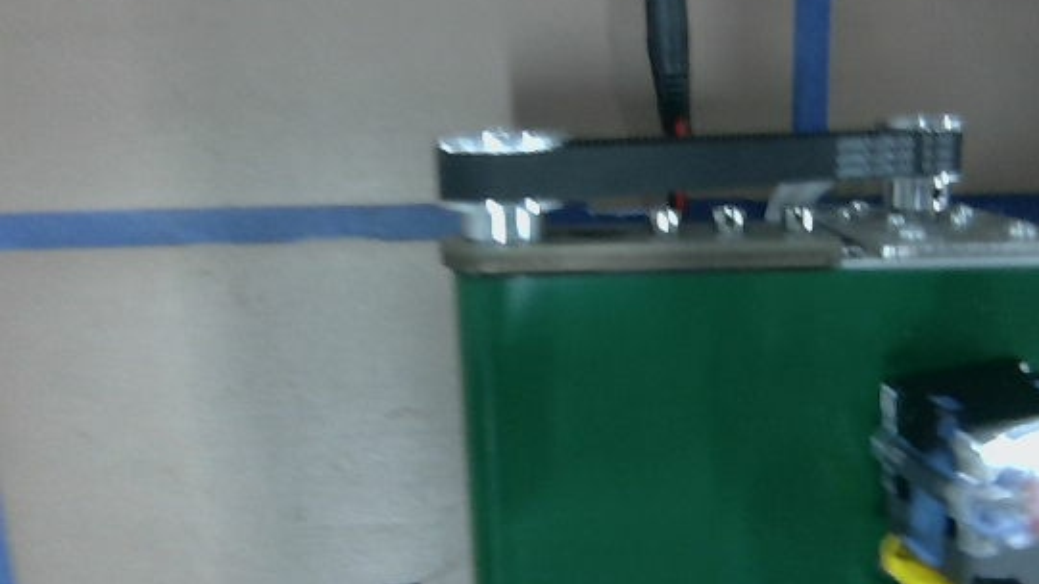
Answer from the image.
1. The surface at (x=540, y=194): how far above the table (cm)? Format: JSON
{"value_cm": 7.2}
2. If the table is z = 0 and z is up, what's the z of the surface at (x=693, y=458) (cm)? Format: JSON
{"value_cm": 7.0}
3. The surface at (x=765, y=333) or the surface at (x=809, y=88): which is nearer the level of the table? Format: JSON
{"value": "surface at (x=809, y=88)"}
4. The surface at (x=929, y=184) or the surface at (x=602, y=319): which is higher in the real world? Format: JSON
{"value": "surface at (x=602, y=319)"}
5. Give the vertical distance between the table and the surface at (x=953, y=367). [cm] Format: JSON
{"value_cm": 7.0}
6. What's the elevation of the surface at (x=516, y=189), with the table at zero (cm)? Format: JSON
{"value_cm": 7.3}
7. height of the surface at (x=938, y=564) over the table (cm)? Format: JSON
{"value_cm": 8.2}
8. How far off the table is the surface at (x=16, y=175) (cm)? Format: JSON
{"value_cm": 0.0}
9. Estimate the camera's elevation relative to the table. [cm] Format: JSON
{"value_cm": 24.6}
